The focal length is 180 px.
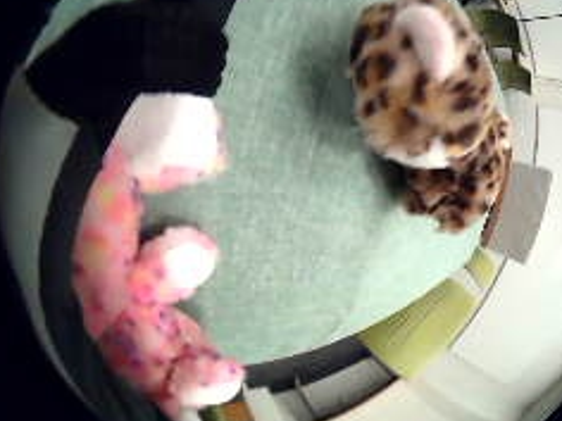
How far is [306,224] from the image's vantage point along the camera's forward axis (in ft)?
0.255

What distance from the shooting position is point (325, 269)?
0.091 metres

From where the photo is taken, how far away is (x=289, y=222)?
0.246 feet

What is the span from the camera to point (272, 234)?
7.5 centimetres

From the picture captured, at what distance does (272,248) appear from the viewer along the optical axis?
0.077m

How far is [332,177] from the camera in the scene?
0.240 ft
